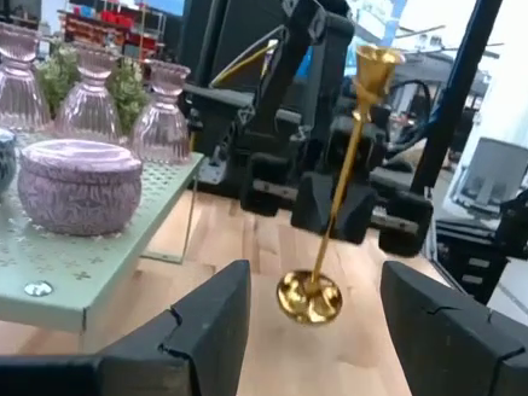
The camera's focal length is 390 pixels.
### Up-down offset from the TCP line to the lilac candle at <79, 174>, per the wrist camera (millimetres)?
8 mm up

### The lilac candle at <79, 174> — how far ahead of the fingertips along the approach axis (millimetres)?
approx. 82 mm

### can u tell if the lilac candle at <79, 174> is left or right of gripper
left

